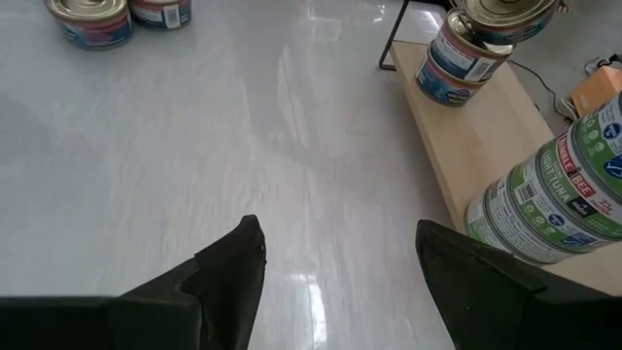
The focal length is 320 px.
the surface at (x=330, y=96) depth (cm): 43.8
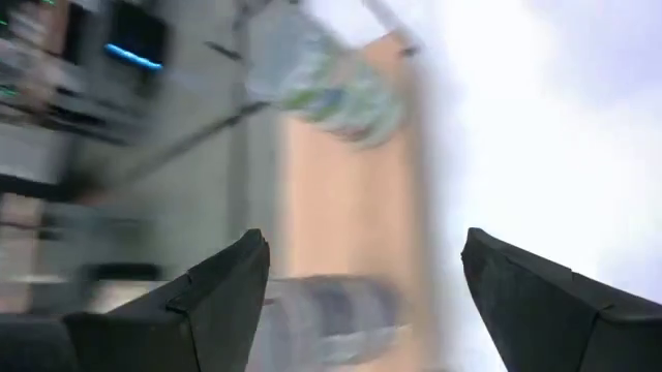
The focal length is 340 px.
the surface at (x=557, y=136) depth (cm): 33.5
